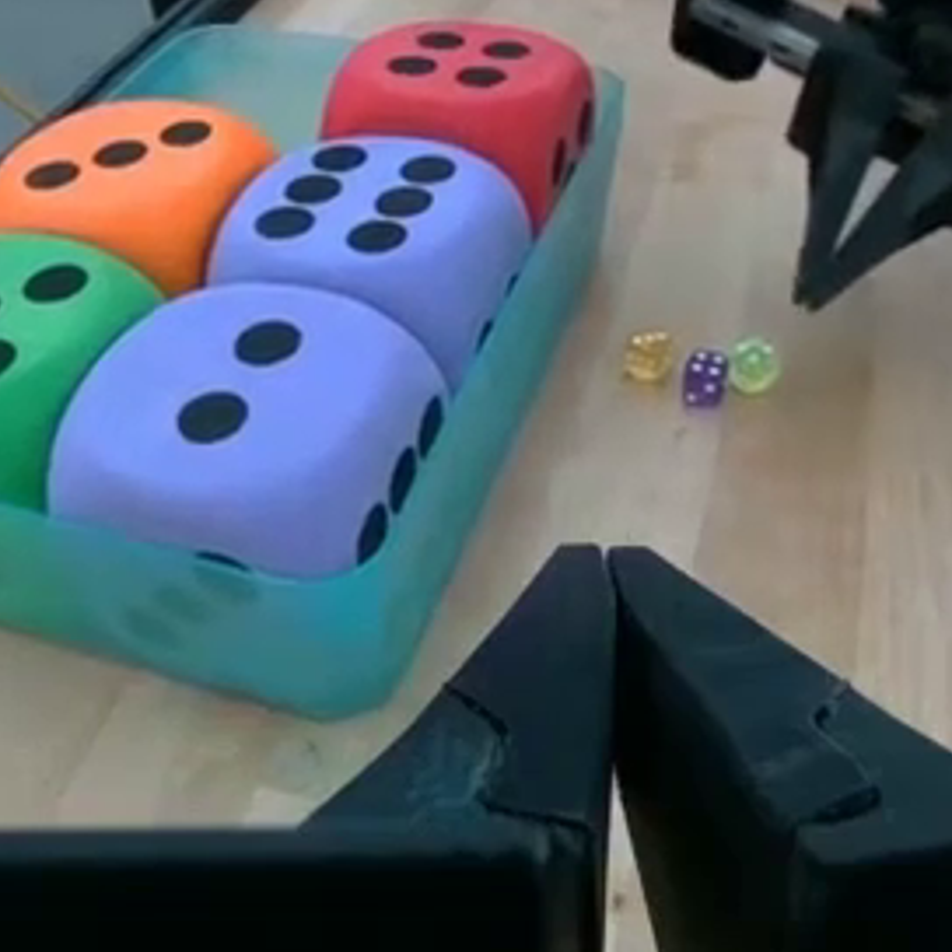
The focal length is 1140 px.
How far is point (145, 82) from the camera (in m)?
0.426
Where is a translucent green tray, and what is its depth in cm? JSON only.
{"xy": [299, 642], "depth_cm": 26.5}
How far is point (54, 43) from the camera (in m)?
2.465
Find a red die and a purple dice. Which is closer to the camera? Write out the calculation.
Red die: at (470, 82), depth ≈ 37.9 cm
Purple dice: at (253, 421), depth ≈ 26.4 cm
Comparison: 26.4 < 37.9
Closer to the camera: purple dice
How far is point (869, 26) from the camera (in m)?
0.363
